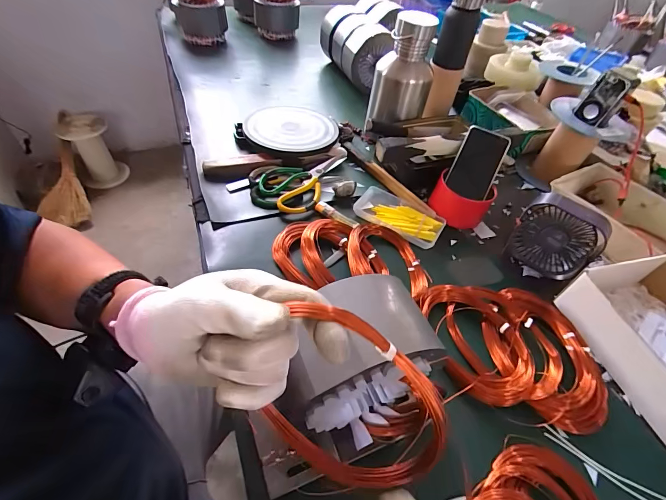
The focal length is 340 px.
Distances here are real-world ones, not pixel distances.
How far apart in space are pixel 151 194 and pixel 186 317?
1877 millimetres

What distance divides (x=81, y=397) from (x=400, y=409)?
0.870 ft

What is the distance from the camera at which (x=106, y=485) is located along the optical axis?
0.298 metres

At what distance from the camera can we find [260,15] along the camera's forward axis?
3.807 feet

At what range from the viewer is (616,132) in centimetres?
65.4

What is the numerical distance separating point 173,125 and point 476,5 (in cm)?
167.8

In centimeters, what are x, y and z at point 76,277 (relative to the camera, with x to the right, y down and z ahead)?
(-23.0, 2.5, 30.3)

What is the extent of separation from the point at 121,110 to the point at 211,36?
1161 mm

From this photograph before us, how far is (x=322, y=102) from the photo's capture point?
1.006 metres

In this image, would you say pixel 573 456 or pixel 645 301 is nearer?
pixel 573 456

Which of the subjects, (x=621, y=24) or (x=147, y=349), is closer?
(x=147, y=349)

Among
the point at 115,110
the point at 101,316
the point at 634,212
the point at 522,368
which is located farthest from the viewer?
the point at 115,110

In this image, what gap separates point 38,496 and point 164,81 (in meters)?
1.889

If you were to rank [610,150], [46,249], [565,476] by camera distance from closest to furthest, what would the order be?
[46,249] < [565,476] < [610,150]

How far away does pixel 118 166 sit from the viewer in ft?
6.154

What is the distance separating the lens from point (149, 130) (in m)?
1.937

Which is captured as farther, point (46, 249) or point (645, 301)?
point (645, 301)

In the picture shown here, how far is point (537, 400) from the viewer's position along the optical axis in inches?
16.13

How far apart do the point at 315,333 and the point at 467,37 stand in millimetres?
812

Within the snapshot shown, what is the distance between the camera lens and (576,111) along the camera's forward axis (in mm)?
683

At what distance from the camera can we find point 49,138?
1.699 meters

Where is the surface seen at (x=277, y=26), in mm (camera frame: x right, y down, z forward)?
(-193, -782, 1188)

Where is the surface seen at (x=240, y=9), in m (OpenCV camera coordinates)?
(-0.345, -0.899, 1.267)
